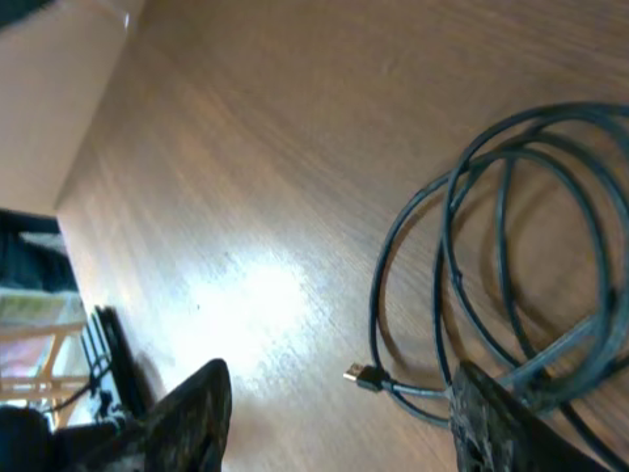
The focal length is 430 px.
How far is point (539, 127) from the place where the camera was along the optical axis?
256 millimetres

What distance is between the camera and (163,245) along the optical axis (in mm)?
544

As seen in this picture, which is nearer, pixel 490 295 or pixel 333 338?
pixel 490 295

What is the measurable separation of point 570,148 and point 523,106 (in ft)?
0.141

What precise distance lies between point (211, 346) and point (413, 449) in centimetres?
23.8

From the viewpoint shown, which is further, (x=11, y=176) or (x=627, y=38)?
(x=11, y=176)

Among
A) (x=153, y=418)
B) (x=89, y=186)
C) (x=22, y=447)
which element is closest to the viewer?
(x=153, y=418)

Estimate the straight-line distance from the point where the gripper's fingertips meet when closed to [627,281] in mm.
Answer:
198

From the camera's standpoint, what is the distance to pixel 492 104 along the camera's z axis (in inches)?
11.05

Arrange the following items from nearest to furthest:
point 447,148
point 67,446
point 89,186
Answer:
point 447,148 < point 67,446 < point 89,186

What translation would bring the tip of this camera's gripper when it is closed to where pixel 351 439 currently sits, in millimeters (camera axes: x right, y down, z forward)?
(22, 115, 215)

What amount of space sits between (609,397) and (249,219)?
330 millimetres

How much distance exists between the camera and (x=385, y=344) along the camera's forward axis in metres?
0.304

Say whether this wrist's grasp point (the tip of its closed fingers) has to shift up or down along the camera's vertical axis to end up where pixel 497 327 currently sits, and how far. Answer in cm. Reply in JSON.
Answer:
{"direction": "down", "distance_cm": 2.1}

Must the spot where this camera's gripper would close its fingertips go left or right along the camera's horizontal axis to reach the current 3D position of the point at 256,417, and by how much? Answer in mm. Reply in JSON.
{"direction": "left", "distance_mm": 57}

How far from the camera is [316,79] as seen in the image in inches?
15.95

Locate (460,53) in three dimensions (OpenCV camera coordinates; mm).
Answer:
(107, -134, 304)

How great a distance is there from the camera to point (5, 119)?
0.735 metres

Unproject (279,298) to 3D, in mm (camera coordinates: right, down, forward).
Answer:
(-31, 56, 387)

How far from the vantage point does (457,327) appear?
270 millimetres

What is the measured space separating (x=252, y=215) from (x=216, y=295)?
0.304ft

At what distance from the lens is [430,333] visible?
28.2 centimetres

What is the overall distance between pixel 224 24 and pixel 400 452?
51.7cm

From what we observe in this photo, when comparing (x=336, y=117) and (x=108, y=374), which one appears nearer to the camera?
(x=336, y=117)

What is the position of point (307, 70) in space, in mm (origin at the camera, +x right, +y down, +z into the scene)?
(-6, -162, 417)

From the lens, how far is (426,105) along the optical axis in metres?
0.317

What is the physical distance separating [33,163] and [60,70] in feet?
0.586
